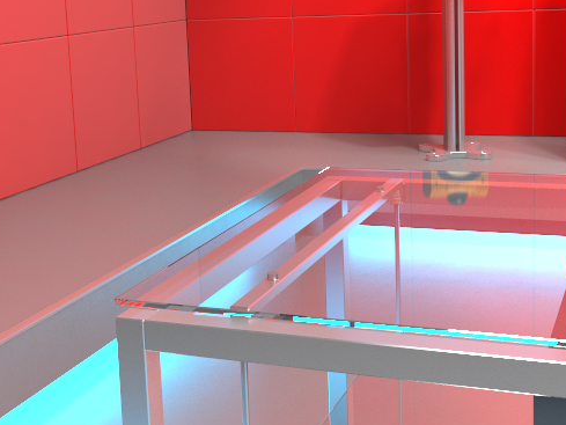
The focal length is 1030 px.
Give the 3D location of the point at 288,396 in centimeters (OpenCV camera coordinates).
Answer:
(1, 41, 234)

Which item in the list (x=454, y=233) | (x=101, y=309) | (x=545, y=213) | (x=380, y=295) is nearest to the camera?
(x=380, y=295)

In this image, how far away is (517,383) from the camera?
27.6 inches

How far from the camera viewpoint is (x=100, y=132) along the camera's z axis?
12.7 ft

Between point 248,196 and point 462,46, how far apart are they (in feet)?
3.36

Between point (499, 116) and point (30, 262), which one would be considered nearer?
point (30, 262)

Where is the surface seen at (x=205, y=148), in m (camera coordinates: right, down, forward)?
(-0.31, -0.26, 4.14)

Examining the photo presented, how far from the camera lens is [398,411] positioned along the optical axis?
1088mm

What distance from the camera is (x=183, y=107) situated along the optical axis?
4.55 metres

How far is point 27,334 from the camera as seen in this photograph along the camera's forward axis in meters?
2.09

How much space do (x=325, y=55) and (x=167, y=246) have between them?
75.1 inches

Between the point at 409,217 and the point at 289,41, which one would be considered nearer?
the point at 409,217

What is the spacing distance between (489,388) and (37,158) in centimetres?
296

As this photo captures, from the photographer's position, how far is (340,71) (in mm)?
4347

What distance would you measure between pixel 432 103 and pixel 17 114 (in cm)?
174

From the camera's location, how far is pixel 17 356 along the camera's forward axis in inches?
81.1

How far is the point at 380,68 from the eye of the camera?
4.28 m

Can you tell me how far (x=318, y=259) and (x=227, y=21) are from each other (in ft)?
12.1

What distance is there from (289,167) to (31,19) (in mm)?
1041

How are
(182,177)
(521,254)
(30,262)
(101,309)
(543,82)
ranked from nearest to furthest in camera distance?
(521,254)
(101,309)
(30,262)
(182,177)
(543,82)

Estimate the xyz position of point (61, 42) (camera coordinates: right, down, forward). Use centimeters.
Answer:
(-79, -61, 359)

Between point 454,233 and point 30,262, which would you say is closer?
point 454,233

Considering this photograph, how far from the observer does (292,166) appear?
370 centimetres
